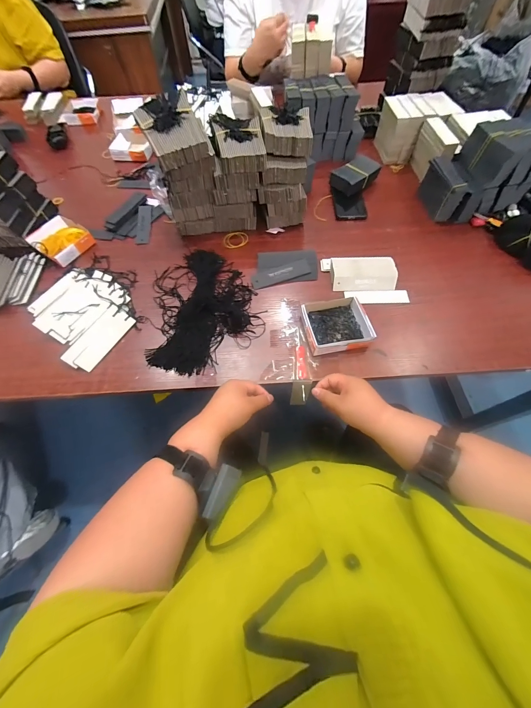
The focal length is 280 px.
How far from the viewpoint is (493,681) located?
140 mm

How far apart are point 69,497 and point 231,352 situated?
101.4cm

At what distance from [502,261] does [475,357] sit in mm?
239

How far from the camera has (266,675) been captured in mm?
157

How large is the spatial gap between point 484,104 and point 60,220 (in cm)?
117.3

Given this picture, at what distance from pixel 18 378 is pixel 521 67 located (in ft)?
4.537

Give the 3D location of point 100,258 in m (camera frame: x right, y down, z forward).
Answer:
(-0.384, -0.223, 0.655)

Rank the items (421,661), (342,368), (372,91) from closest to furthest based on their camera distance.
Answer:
(421,661) → (342,368) → (372,91)

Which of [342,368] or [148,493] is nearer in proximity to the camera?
[148,493]

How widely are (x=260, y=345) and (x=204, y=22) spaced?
2.292 metres

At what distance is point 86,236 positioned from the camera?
65.8 centimetres

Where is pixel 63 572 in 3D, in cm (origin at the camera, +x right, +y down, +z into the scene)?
(-19.3, 20.9, 26.8)

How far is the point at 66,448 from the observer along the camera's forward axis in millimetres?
1126

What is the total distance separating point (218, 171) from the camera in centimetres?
56.4

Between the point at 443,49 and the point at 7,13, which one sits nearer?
the point at 443,49

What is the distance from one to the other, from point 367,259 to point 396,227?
16.9 centimetres

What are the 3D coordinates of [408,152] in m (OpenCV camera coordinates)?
(0.395, -0.556, 0.775)

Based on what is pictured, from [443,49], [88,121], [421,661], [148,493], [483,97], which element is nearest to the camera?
[421,661]

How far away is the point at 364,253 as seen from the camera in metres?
0.644

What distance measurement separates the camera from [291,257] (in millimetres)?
624

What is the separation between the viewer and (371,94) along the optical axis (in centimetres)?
112.5

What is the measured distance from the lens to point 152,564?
29.7cm
